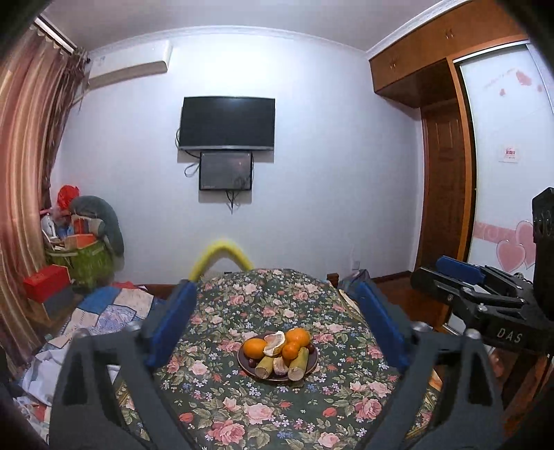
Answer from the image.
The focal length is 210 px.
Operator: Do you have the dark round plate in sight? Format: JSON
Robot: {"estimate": true}
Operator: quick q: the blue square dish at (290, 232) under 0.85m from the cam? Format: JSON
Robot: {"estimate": null}
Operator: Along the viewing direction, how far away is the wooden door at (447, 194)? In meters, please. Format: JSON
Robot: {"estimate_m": 1.66}
